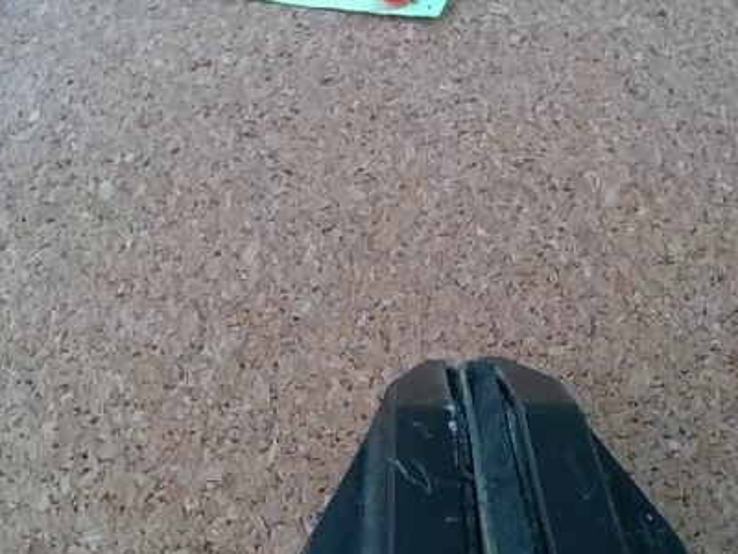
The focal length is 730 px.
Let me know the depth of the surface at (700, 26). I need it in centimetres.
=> That's 14.5cm.
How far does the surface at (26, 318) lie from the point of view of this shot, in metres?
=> 0.125m.
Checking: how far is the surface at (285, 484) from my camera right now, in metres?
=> I'd say 0.102m.
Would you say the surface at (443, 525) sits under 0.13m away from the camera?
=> yes
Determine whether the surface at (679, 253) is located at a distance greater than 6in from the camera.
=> no
